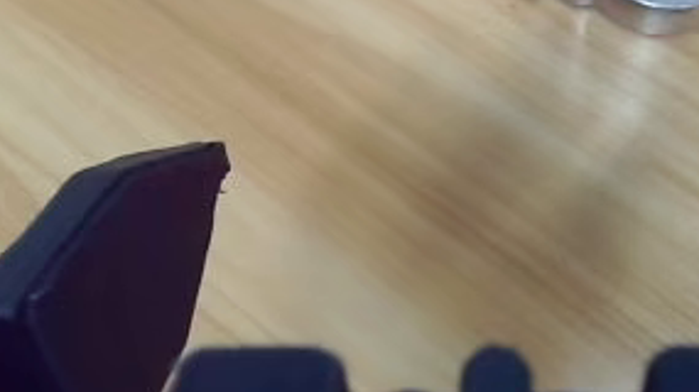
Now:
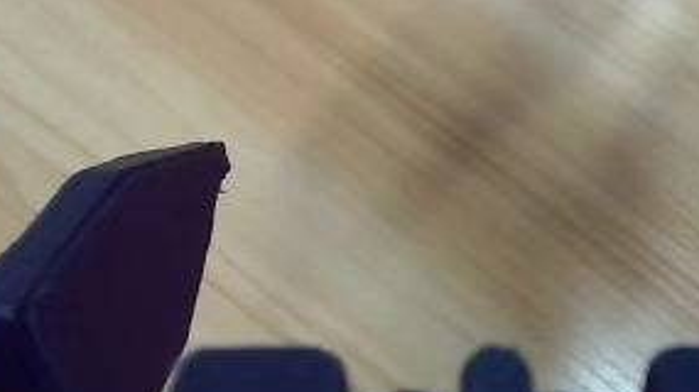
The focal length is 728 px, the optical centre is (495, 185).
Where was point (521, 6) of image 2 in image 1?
[512, 109]
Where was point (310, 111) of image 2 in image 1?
[333, 199]
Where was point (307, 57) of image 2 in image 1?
[331, 154]
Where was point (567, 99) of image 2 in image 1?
[552, 187]
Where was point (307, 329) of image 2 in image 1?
hidden
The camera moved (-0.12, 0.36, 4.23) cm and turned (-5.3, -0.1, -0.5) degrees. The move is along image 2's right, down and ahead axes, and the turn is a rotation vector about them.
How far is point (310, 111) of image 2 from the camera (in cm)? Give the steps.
Match in image 1: (333, 199)
Lens distortion: small
With the camera's turn undone = (333, 199) rotated by (5.3, 0.1, 0.5) degrees = (334, 130)
Parallax in x = 334 - 310 = 24 px
Pixels from centre = 334 - 495 = -161 px
Depth = (focal length * move right - pixels from centre * move ahead) / parallax = (728 * (-0.12) - (-161) * 4.23) / 24 = (-87.36 - (-681.03)) / 24 = 593.67 / 24 = 24.7 cm
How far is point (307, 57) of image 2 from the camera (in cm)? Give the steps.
Match in image 1: (331, 154)
Lens distortion: small
With the camera's turn undone = (331, 154) rotated by (5.3, 0.1, 0.5) degrees = (332, 85)
Parallax in y = 85 - 57 = 28 px
Pixels from centre = 85 - 185 = -100 px
Depth = (focal length * move down - pixels from centre * move ahead) / parallax = (728 * 0.36 - (-100) * 4.23) / 28 = (262.08 - (-423)) / 28 = 685.08 / 28 = 24.5 cm
